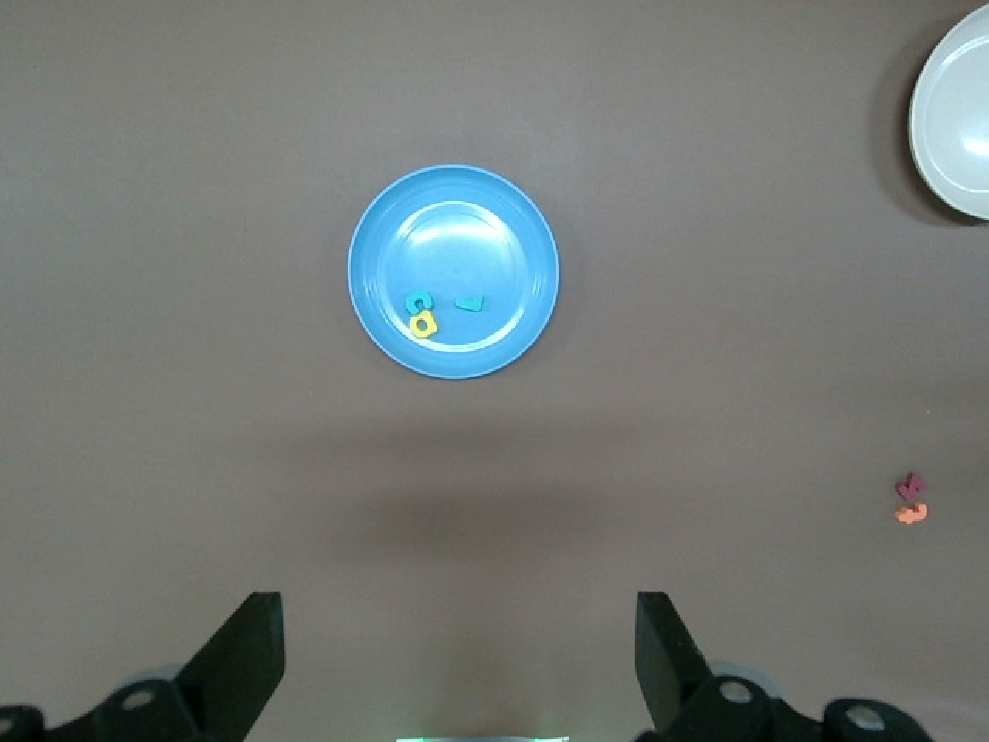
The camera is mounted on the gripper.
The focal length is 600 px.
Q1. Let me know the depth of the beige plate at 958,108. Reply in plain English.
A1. The beige plate at 958,108 has a depth from the camera of 56.2 cm.

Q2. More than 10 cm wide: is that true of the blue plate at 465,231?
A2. yes

